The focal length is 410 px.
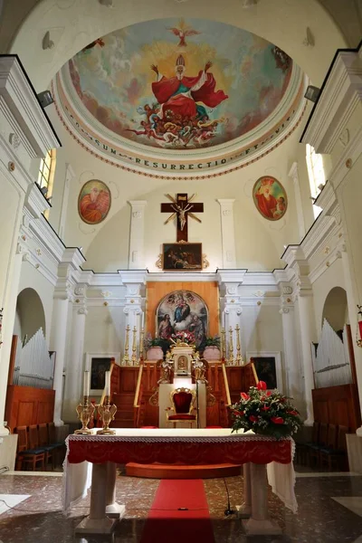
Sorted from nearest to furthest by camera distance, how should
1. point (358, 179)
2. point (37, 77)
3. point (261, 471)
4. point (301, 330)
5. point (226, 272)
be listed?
point (261, 471)
point (358, 179)
point (37, 77)
point (301, 330)
point (226, 272)

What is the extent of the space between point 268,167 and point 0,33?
10.2m

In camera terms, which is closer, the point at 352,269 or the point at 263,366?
the point at 352,269

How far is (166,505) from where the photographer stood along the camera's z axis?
18.0 ft

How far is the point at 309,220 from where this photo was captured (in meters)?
13.0

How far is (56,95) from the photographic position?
1198 cm

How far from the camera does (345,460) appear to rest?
8.50 meters

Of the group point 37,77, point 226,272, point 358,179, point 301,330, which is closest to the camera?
point 358,179

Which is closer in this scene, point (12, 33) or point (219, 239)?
point (12, 33)

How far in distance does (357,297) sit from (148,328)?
9.21m

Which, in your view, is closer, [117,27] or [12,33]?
[12,33]

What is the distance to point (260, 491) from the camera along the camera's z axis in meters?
4.56

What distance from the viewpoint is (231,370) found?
12.8 meters

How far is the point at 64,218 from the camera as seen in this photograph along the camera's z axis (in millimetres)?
13773

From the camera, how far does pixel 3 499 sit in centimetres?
578

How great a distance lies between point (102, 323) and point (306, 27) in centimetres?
1101

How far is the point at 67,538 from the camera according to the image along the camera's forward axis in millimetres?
4180

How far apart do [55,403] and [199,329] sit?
5.37 metres

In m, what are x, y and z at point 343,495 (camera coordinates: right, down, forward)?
(2.33, 3.22, 5.90)

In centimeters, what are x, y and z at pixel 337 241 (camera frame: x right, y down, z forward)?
(389, -75, 1023)

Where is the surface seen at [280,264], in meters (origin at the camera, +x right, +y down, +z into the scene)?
(3.74, -0.26, 15.50)

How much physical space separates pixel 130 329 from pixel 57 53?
9052mm

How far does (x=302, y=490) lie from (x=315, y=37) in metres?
7.54
